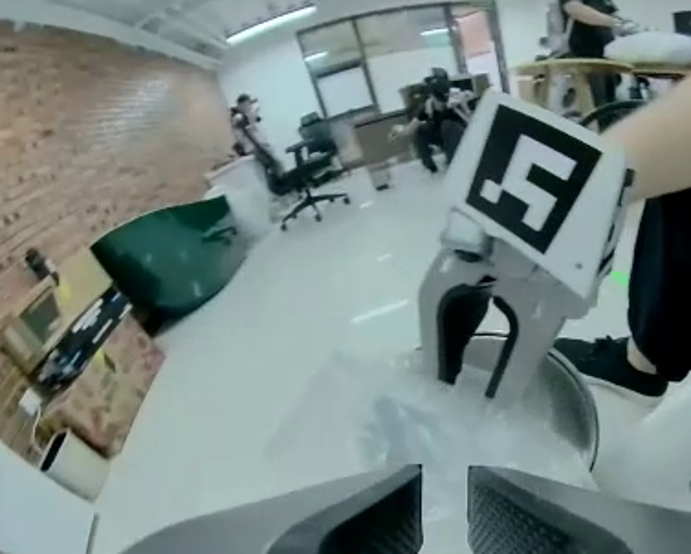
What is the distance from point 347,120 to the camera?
4.560 meters

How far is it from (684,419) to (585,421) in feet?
1.468

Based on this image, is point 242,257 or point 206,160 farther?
point 206,160

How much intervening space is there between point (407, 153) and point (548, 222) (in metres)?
4.239

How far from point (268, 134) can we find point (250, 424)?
4763 millimetres

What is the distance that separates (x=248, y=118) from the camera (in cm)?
239.8

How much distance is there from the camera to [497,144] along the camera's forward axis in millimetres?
112

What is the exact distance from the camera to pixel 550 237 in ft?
0.329

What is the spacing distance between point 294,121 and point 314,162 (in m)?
2.518

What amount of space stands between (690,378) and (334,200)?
9.890 feet

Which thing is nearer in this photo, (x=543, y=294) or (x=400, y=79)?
(x=543, y=294)

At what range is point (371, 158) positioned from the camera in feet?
13.060

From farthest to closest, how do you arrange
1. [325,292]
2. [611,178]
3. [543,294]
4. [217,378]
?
[325,292], [217,378], [543,294], [611,178]

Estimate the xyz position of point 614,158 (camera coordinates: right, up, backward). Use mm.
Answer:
(95, 52, -71)

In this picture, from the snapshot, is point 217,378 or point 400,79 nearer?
point 217,378

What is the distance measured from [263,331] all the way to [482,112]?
3.950ft

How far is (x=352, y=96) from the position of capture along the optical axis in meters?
4.396

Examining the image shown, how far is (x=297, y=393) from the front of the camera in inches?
31.18

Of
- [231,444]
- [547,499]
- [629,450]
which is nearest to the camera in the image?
[547,499]

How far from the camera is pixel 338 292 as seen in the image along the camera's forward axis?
1.225 metres

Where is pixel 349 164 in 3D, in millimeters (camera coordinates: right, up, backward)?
(1, 1904, -4792)

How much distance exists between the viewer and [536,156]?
0.098 meters

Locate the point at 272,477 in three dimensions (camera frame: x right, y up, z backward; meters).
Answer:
(-0.208, -0.463, -0.581)
